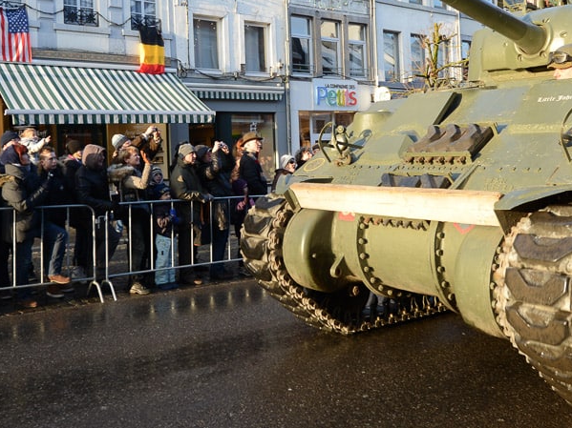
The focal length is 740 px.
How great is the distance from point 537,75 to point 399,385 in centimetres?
254

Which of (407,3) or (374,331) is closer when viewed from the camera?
(374,331)

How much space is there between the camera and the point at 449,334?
573 cm

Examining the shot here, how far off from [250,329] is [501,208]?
2962mm

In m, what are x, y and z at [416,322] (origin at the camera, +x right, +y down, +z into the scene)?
(1.07, 0.89, 6.17)

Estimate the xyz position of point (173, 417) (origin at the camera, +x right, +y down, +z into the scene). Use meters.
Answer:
(-0.61, 1.10, 4.07)

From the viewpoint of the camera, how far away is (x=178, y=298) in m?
7.50

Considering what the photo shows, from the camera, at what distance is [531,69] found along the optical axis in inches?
217

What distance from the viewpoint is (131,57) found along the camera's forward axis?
1809 centimetres

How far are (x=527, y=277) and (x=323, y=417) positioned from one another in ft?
4.42

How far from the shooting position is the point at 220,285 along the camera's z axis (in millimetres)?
8246

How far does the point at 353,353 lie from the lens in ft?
17.3

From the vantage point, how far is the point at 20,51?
15.8 meters

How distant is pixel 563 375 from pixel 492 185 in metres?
1.07

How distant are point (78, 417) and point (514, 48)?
4.07 meters

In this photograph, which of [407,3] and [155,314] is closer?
[155,314]

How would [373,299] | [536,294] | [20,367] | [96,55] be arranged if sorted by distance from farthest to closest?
[96,55] > [373,299] > [20,367] > [536,294]

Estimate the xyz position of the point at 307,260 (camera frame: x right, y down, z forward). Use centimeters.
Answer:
(14, 31, 504)

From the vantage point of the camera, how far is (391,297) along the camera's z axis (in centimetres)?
574

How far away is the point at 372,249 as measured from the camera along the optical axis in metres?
4.78

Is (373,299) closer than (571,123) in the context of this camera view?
No

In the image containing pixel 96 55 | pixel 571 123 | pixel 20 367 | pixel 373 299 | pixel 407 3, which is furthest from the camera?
pixel 407 3

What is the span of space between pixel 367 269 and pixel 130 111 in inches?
488
